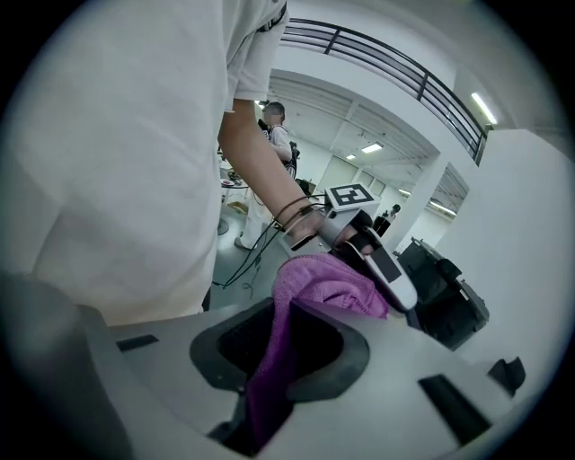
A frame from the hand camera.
From the camera's viewpoint, is the surface at column 343, row 207 closer in than the surface at column 405, row 222? True or false?
Answer:
True.
Quick one: depth of the surface at column 393, row 234? Roughly is fine.
Answer:
6ft.
Let me know the depth of the surface at column 329, row 111. Roughly is fine.
Answer:
7ft.
So how far away from us is the surface at column 296, row 110 in this picture? Roughly is fine.
Answer:
9ft.
Distance of the surface at column 405, row 222 relative to the surface at column 329, row 111? Roughly is fine.
Answer:
9ft.
Which of the surface at column 370, row 250 and the surface at column 331, row 199 is at the front, depth-wise?
Answer:
The surface at column 370, row 250.
I need the actual distance from the surface at column 296, row 110 to the surface at column 393, row 234, not the on-screen one. Roughly is fine.
Answer:
12ft.
